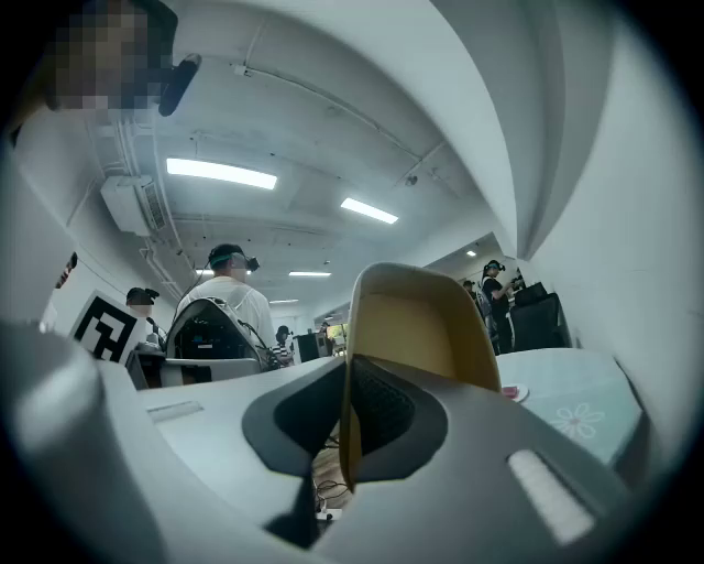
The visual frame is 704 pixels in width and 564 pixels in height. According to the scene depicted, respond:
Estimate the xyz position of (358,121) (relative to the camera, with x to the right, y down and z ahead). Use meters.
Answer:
(0.064, -2.012, 1.696)

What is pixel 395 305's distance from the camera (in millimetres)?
167

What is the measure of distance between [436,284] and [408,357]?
80mm

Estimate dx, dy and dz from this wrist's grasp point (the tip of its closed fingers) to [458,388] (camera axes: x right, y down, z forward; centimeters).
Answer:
(5.1, -0.6, -5.1)

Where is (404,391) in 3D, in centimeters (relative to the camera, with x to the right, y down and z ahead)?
(2.2, 4.9, 6.1)

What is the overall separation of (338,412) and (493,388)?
15.7 centimetres

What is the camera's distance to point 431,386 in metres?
0.060

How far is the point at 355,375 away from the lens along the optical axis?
9.6cm

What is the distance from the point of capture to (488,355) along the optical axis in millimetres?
131

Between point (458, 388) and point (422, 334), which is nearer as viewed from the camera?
point (458, 388)

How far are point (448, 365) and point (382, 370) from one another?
11.8 centimetres

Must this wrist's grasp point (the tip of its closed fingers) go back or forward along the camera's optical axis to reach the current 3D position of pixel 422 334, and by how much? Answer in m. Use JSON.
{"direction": "forward", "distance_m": 0.053}

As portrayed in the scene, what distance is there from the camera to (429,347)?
0.155 metres

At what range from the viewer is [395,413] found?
0.062m

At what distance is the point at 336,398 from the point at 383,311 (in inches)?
3.67

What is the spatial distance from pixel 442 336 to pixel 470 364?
42 millimetres

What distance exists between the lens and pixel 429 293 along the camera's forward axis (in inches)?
6.77

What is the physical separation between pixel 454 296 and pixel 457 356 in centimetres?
6.5

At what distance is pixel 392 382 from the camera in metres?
0.069

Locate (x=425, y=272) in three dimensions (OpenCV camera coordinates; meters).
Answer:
(0.073, -0.004, 0.161)

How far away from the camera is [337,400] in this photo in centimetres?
8.7
